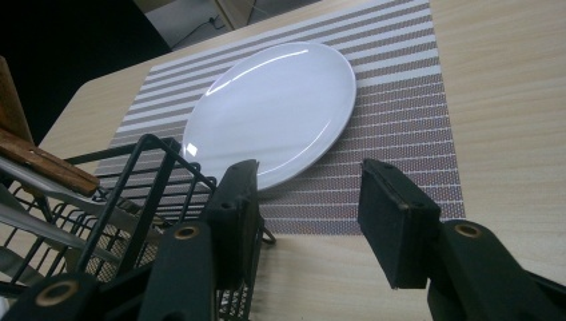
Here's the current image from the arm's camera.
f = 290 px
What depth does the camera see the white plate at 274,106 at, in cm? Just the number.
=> 32.3
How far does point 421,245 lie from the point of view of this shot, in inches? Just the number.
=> 2.8
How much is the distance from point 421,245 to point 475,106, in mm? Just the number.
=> 211
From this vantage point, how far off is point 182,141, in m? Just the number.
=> 0.338
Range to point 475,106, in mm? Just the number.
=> 231
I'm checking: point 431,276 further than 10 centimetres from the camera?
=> Nope.
